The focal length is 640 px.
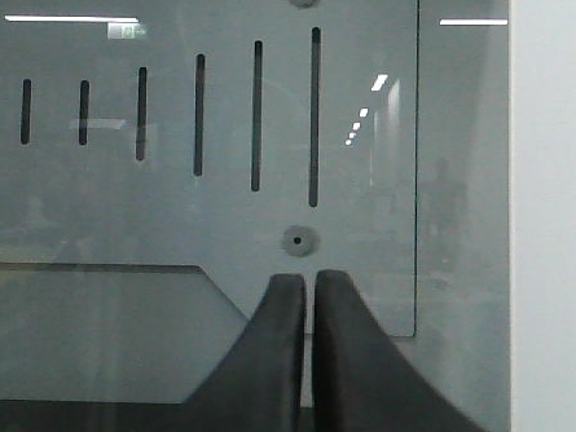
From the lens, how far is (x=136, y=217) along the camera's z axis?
3.446ft

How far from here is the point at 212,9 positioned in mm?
1044

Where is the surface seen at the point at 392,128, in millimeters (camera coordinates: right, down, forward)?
(173, -144, 1039)

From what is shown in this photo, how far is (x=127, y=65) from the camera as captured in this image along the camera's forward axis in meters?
1.05

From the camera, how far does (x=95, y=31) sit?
1.05 m

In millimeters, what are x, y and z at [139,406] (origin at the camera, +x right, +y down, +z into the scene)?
(-236, 302, 1060)

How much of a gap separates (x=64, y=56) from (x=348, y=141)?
1.623 ft

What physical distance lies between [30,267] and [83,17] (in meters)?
0.42

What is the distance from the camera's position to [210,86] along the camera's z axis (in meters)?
1.05

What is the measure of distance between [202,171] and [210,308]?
22.9cm

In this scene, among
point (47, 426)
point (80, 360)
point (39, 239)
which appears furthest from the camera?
point (39, 239)

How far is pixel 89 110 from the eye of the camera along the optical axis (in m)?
1.06

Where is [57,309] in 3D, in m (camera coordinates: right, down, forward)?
(-0.305, 0.123, 0.874)

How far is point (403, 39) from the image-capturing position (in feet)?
3.38

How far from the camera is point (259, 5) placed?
3.415ft

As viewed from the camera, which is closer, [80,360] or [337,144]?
[80,360]

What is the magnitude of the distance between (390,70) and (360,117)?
0.301 feet

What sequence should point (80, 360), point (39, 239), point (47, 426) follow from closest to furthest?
point (80, 360) → point (47, 426) → point (39, 239)

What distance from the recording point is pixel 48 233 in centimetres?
107.8

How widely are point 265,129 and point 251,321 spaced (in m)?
0.97

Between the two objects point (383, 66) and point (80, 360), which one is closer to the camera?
point (80, 360)

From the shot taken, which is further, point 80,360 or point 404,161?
point 404,161

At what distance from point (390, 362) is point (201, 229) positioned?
0.99 m
